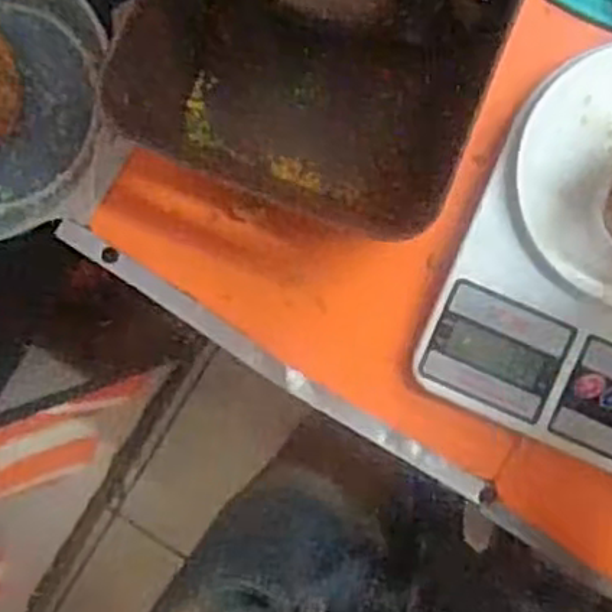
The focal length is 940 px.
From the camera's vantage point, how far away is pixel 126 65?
521 mm

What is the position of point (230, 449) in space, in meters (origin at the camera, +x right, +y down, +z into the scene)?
(-0.108, 0.207, 1.414)

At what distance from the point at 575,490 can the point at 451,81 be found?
23.0 cm

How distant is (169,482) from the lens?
140.2cm

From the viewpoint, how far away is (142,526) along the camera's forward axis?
4.586ft

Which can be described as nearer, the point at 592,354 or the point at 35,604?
the point at 592,354

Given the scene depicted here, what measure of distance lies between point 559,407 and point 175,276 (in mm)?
220

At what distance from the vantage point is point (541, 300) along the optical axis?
1.601 ft

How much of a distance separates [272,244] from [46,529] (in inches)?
34.82

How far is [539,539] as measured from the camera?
0.516 meters

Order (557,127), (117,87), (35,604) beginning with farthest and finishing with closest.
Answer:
(35,604) > (117,87) > (557,127)

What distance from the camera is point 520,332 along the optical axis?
1.616 feet

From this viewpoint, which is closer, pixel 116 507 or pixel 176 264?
pixel 176 264

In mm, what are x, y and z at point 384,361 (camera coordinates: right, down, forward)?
(44, 30, 524)

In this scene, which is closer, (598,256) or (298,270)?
(598,256)

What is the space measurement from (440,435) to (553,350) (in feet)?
0.265

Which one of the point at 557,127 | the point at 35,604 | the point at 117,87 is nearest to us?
the point at 557,127

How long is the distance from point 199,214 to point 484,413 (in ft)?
0.623

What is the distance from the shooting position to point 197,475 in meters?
1.411

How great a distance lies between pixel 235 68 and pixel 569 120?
0.613 ft

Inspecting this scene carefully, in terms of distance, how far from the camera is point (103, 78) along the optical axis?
523 mm

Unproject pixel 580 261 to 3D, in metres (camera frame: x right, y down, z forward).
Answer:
(0.141, -0.022, 0.474)

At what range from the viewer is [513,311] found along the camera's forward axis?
49.2cm
